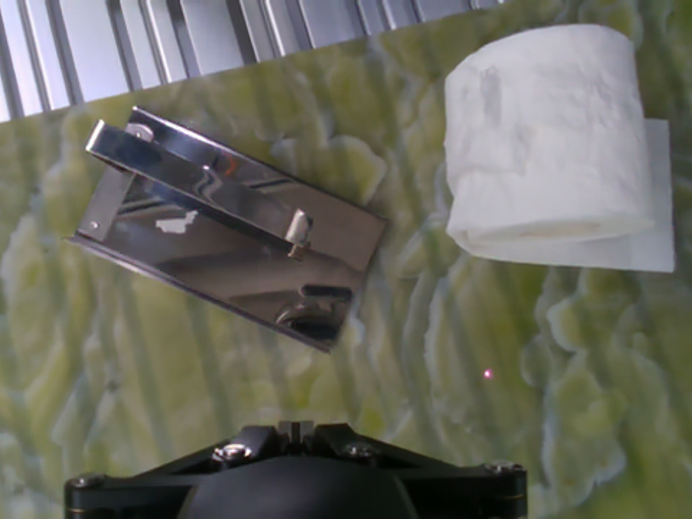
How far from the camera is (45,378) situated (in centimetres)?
39.8

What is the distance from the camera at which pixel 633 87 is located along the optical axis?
0.372 m

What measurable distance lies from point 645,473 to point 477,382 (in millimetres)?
117

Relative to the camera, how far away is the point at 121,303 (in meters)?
0.409

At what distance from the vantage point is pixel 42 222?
0.412 metres

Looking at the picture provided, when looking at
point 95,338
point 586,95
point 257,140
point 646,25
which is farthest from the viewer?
point 646,25

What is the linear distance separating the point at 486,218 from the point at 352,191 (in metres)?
0.101

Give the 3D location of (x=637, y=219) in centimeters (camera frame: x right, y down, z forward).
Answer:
(15.6, -2.1, 35.9)

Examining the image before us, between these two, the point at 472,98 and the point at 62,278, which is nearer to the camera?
the point at 472,98

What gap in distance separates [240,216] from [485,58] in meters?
0.164

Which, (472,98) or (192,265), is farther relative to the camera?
(192,265)

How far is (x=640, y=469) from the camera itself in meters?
0.422

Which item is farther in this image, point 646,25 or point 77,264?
point 646,25

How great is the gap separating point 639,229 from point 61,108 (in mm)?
368

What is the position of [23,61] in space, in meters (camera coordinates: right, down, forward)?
(-0.218, -0.134, 0.429)

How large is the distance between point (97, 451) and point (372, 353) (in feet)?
0.593

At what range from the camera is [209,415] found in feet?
1.324

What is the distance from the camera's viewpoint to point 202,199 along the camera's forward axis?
1.112 ft

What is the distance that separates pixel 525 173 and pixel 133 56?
27.1 cm

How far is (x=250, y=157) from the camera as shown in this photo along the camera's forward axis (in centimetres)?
42.4

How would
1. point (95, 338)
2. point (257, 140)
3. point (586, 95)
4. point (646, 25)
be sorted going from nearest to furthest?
point (586, 95) → point (95, 338) → point (257, 140) → point (646, 25)

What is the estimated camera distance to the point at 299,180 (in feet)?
1.397

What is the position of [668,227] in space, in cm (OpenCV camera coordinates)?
(21.3, -2.2, 44.8)
